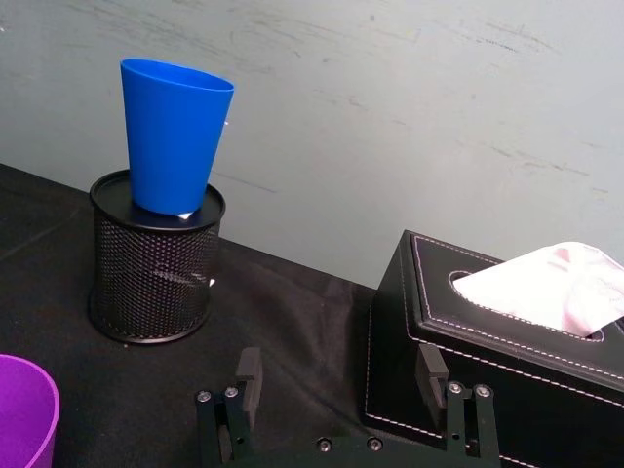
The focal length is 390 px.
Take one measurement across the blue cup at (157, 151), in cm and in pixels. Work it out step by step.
Real size ≈ 9.5 cm
Edge pixels: (143, 209), (180, 65)
Size in the image = √((180 - 143)² + (209 - 65)²) = 149 px
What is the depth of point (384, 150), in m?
0.60
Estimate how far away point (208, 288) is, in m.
0.29
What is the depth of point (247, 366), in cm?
14.8
